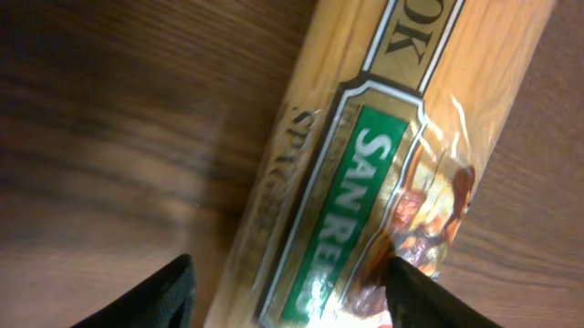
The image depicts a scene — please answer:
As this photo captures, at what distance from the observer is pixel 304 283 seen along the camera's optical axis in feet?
0.28

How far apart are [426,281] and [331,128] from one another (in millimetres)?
46

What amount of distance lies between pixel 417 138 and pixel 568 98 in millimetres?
145

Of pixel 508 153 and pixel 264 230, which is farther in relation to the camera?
pixel 508 153

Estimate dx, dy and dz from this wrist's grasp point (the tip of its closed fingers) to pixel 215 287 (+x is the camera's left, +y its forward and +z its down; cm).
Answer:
(2.9, 2.1, 1.4)

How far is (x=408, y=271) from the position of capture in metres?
0.08

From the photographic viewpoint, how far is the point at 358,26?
7.5cm

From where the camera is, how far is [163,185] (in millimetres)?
97

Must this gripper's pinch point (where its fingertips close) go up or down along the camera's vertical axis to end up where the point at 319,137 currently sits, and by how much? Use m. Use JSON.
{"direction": "up", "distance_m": 0.042}

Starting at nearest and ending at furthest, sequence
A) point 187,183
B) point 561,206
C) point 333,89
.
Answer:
point 333,89 → point 187,183 → point 561,206

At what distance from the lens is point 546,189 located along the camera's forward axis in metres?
0.18

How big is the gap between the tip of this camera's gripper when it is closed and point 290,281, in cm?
1.1

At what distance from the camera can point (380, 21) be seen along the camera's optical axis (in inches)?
2.95

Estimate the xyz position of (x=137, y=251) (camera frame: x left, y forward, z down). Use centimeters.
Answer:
(5.2, 10.0, 3.0)

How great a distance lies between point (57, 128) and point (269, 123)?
0.06 m

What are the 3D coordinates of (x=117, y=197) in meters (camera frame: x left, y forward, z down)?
(0.054, 0.093, 0.011)

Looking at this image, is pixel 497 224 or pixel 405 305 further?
pixel 497 224

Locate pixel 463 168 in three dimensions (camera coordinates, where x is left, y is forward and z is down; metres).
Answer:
(-0.053, 0.090, 0.002)

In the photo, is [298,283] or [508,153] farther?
[508,153]

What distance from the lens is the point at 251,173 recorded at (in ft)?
0.35

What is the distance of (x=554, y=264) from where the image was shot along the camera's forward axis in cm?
21.4

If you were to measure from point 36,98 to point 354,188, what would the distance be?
0.09 m

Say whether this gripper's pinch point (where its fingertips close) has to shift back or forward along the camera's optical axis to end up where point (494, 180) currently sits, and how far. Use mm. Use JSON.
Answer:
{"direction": "forward", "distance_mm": 65}

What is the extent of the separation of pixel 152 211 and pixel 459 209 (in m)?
0.10

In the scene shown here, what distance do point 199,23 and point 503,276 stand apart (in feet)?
0.75

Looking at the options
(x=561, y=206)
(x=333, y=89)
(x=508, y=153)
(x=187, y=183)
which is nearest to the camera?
(x=333, y=89)

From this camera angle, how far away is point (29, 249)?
88 mm
